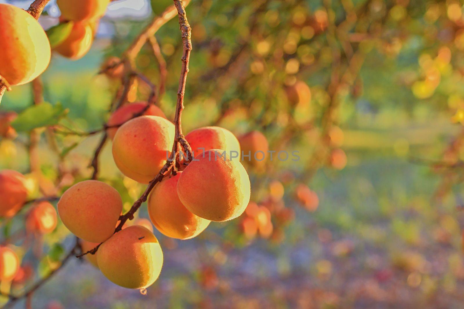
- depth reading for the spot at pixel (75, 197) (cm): 39.1
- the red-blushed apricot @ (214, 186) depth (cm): 35.0
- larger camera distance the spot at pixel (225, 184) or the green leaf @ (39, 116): green leaf @ (39, 116)
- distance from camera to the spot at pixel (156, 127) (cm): 38.5
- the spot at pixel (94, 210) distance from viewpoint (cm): 38.1
